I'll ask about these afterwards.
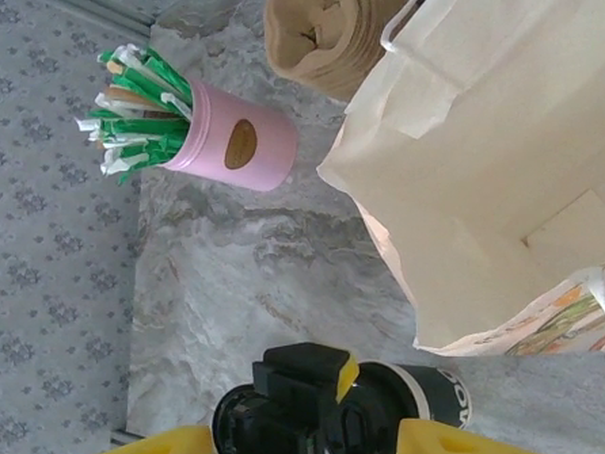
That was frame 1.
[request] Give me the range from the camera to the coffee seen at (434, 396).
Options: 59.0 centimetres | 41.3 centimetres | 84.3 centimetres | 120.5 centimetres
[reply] 41.3 centimetres
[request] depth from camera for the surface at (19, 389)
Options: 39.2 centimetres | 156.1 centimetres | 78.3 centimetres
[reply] 78.3 centimetres
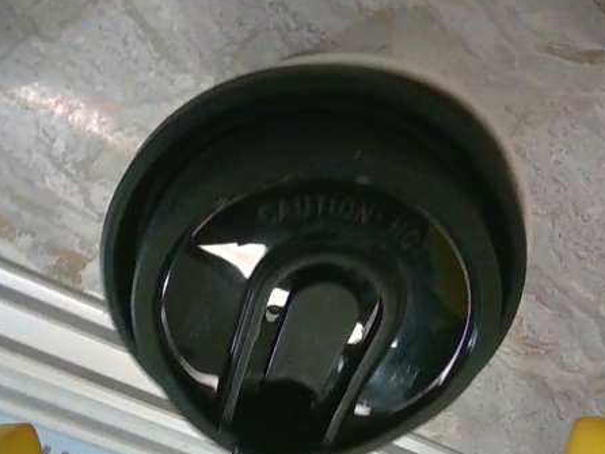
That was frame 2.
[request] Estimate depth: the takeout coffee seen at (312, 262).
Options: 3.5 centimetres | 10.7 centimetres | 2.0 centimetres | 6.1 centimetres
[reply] 10.7 centimetres
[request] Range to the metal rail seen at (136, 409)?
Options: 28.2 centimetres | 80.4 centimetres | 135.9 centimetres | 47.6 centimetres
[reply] 28.2 centimetres
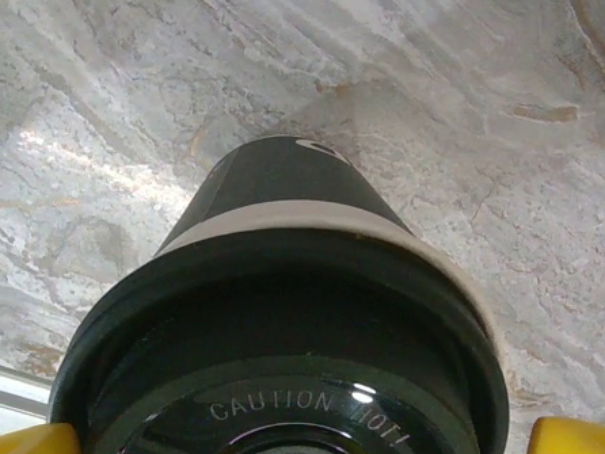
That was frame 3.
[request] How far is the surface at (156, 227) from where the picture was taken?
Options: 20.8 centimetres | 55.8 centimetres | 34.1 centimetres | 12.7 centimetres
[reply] 20.8 centimetres
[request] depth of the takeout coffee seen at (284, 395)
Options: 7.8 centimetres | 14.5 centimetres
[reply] 7.8 centimetres
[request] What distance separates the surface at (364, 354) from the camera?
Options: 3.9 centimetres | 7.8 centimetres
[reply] 7.8 centimetres
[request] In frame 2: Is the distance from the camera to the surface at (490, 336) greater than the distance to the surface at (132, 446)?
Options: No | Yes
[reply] No
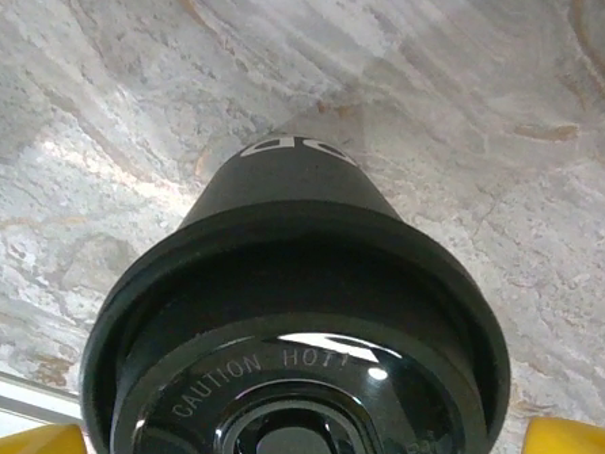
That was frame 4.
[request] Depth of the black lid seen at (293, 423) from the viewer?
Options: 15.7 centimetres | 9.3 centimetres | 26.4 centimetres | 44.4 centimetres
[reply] 9.3 centimetres
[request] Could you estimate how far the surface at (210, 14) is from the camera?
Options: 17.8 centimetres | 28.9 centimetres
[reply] 17.8 centimetres
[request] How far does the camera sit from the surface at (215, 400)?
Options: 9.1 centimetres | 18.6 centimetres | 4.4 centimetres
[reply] 9.1 centimetres
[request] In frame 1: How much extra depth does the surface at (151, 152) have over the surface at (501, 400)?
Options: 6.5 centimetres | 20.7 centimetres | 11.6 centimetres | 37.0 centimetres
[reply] 11.6 centimetres
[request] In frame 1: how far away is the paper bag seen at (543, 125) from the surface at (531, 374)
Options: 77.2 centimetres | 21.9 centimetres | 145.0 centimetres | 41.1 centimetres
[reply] 21.9 centimetres
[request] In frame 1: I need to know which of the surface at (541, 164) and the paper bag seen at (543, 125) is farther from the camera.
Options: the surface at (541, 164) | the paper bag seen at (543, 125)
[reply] the surface at (541, 164)
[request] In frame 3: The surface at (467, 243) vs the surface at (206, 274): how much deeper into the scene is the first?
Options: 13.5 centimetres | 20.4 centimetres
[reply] 13.5 centimetres
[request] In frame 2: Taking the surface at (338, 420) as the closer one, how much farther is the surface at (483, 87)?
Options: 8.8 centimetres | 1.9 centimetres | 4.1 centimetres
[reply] 8.8 centimetres
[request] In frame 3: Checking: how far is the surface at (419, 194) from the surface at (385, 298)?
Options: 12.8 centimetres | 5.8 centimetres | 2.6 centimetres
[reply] 12.8 centimetres
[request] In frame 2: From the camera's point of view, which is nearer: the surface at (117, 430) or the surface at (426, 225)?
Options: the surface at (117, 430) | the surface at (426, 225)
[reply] the surface at (426, 225)
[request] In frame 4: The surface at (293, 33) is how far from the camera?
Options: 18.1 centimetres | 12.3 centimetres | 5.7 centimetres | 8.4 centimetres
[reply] 18.1 centimetres
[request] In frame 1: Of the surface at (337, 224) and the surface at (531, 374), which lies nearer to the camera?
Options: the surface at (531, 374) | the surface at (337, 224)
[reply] the surface at (531, 374)
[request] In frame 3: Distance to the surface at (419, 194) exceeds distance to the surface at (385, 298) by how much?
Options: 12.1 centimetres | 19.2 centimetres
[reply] 12.1 centimetres
